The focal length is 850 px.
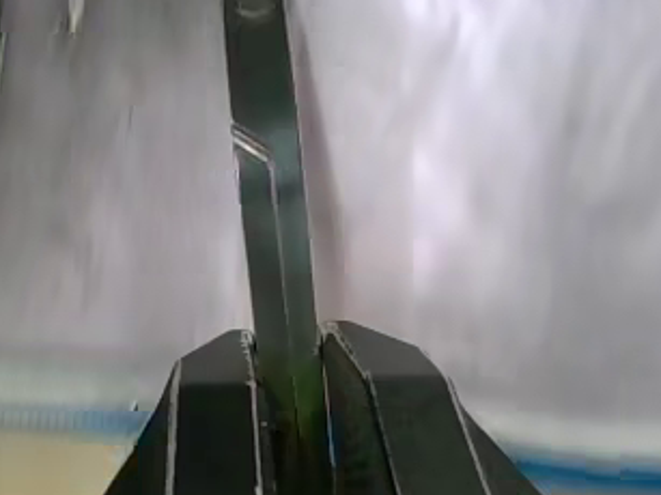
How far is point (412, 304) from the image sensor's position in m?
0.123

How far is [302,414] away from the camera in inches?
3.86

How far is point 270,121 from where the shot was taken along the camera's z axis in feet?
0.397

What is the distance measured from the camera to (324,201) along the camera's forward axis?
123 millimetres

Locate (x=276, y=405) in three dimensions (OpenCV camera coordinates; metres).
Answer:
(-0.006, 0.019, 0.099)

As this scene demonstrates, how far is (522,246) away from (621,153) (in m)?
0.021

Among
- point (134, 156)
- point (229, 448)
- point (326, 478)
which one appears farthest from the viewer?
point (134, 156)

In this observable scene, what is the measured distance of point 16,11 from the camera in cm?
11.6

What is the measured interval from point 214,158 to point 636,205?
6.2 centimetres

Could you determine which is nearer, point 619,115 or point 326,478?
point 326,478

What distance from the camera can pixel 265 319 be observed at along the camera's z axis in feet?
0.347

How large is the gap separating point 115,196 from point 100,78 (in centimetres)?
1.7

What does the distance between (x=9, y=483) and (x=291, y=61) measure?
7.2cm

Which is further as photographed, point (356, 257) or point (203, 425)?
point (356, 257)

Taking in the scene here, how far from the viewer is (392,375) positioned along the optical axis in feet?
0.267

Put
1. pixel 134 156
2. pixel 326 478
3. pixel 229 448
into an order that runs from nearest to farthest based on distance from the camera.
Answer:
pixel 229 448
pixel 326 478
pixel 134 156

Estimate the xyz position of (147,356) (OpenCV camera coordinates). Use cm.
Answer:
(-2.5, 1.5, 11.2)

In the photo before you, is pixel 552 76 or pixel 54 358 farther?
pixel 552 76

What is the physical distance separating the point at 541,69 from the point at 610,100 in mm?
11

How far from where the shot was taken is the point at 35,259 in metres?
0.110

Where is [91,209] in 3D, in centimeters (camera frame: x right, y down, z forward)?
(-3.3, -0.5, 11.4)

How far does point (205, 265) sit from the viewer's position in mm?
116

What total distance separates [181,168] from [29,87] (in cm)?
2.4
